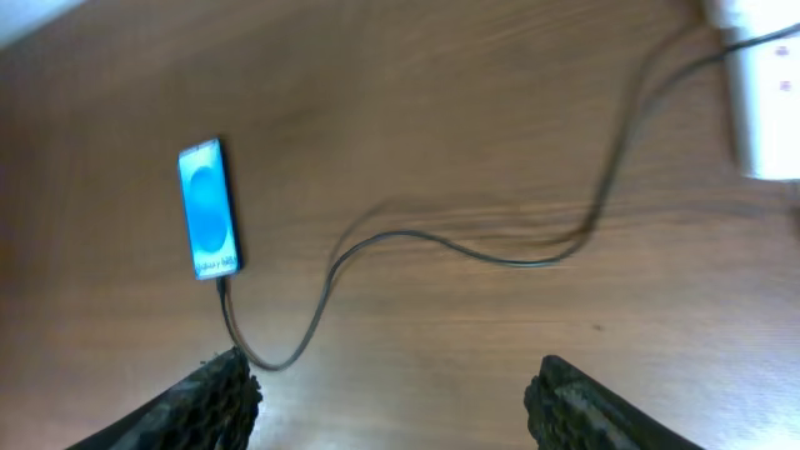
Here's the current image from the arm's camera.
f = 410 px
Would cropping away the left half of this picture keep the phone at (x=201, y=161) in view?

no

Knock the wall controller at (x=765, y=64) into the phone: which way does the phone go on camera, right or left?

left

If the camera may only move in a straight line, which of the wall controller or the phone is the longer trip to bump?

the phone

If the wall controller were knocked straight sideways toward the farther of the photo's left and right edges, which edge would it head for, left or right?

left

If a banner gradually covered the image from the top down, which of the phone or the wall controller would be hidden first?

the wall controller

